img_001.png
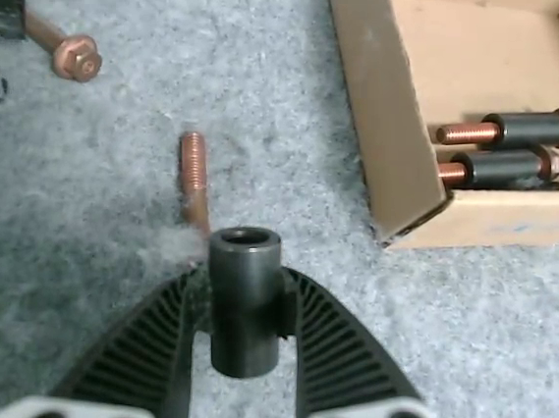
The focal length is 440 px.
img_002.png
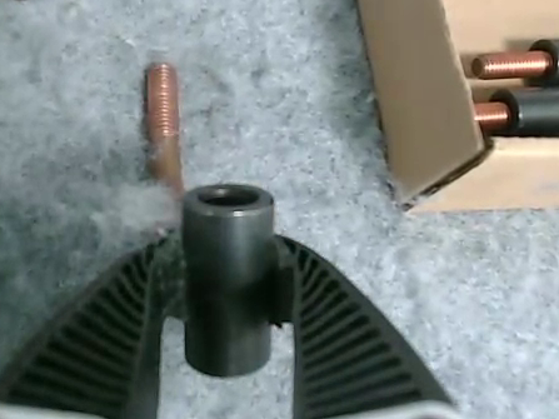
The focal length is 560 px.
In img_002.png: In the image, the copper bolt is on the left.
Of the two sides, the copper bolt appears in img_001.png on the left.
